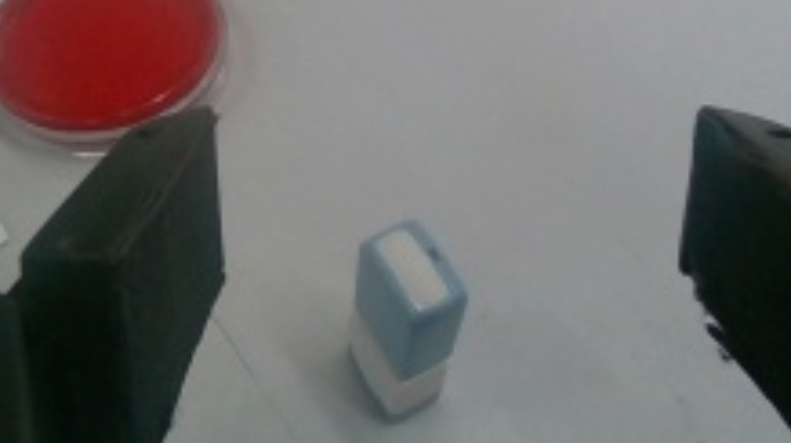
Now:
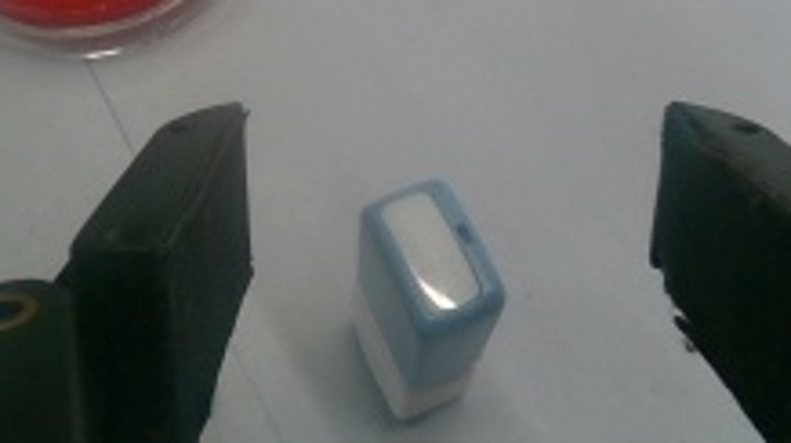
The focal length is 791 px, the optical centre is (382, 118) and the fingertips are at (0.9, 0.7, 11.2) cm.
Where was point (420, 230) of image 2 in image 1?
[405, 256]
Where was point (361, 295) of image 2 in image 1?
[357, 316]
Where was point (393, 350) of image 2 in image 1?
[387, 352]
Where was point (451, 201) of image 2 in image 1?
[424, 233]
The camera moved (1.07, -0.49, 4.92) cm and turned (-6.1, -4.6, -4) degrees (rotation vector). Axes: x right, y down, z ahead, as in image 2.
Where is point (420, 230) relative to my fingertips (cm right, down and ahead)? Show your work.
In image 1: (405, 256)
Lens distortion: small
With the camera's turn undone = (405, 256) rotated by (6.1, 4.6, 4) degrees = (461, 174)
Shift in y = 174 - 230 = -56 px
Pixels from centre = 174 - 118 = 56 px
Depth = (focal length · move down - pixels from centre · move ahead) / shift = (791 · (-0.49) - 56 · 4.92) / (-56) = (-387.59 - 275.52) / (-56) = -663.11 / (-56) = 11.8 cm
Right of the camera = (x - centre x) · depth / focal length = (420 - 382) · 11.8 / 791 = 0.6 cm
Down from the camera = (y - centre y) · depth / focal length = (230 - 118) · 11.8 / 791 = 1.7 cm
From the fingertips = (right, down, depth) - fingertips = (0.6, 1.7, 11.8) - (0.9, 0.7, 11.2) = (-0.3, 1.0, 0.6) cm
Between the fingers? maybe
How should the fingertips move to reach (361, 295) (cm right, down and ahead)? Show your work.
In image 1: (357, 316)
Lens distortion: small
With the camera's turn undone = (357, 316) rotated by (6.1, 4.6, 4) degrees = (410, 229)
Shift in y = 229 - 295 = -66 px
Pixels from centre = 229 - 118 = 111 px
Depth = (focal length · move down - pixels from centre · move ahead) / shift = (791 · (-0.49) - 111 · 4.92) / (-66) = (-387.59 - 546.12) / (-66) = -933.71 / (-66) = 14.1 cm
Right of the camera = (x - centre x) · depth / focal length = (361 - 382) · 14.1 / 791 = -0.4 cm
Down from the camera = (y - centre y) · depth / focal length = (295 - 118) · 14.1 / 791 = 3.2 cm
From the fingertips = (right, down, depth) - fingertips = (-0.4, 3.2, 14.1) - (0.9, 0.7, 11.2) = (-1.3, 2.5, 2.9) cm
Between the fingers? no
